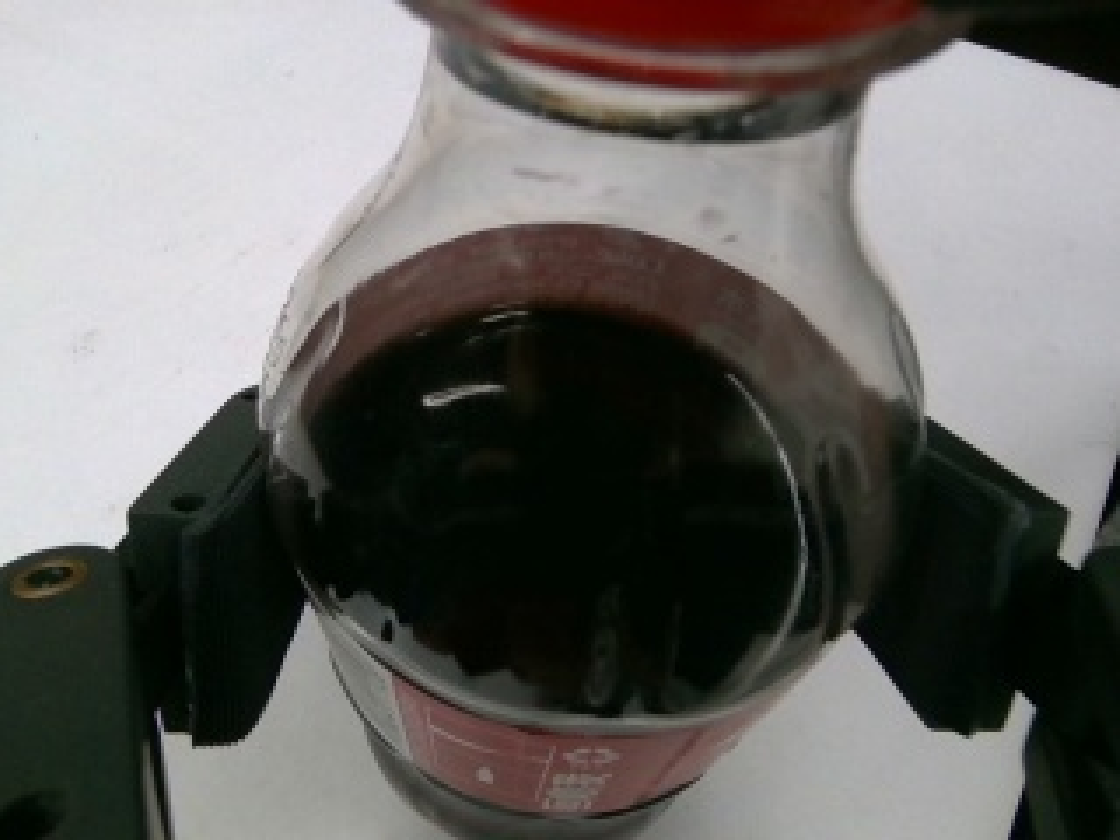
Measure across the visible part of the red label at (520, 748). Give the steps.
Actual size ≈ 3.6 cm
Edge pixels: (406, 740), (710, 763)
Size in the image = √((710 − 406)² + (763 − 740)²) = 305 px
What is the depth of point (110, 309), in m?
0.250
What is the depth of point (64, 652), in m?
0.062
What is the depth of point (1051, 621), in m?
0.075
